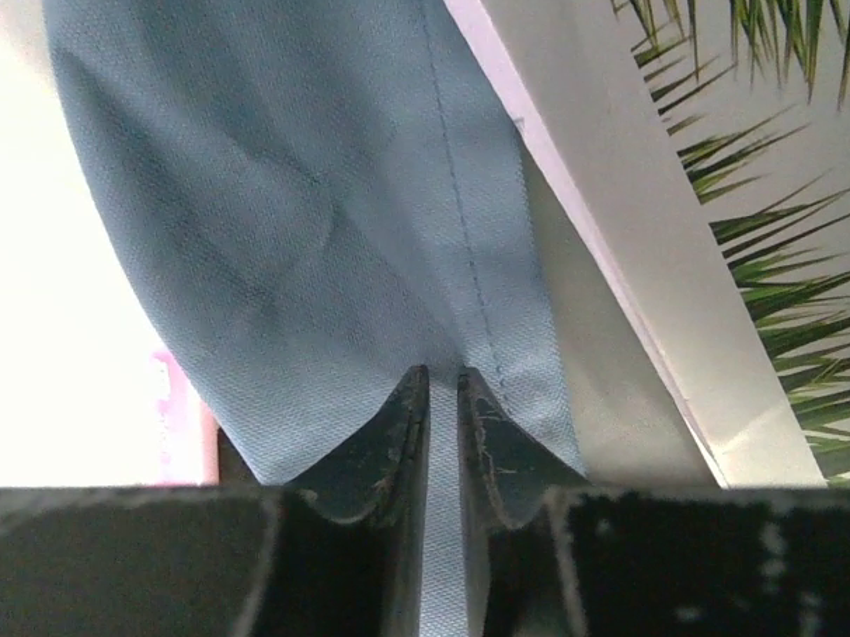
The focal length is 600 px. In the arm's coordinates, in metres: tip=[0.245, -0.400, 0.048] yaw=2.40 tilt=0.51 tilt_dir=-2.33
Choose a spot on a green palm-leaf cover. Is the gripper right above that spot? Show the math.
Green palm-leaf cover: pixel (835, 180)
Spot straight below the gripper: (442, 354)
Error right in the image ≈ 0.070 m
Error up in the image ≈ 0.054 m
Image right, in the arm's axes = (cos(yaw), sin(yaw)) = (cos(2.40), sin(2.40)) = (-0.737, 0.675)
Image up, in the arm's axes = (-sin(yaw), cos(yaw)) = (-0.675, -0.737)
Move = error right × image right + error up × image up = 0.070 × (-0.737, 0.675) + 0.054 × (-0.675, -0.737) = (-0.088, 0.007) m
Target = tip + move = (0.245, -0.400) + (-0.088, 0.007) = (0.157, -0.393) m
Distance to move = √((-0.088)² + 0.007²) = 0.088 m
Lined up (within 0.02 m)? 0.088 ≥ 0.02, so no
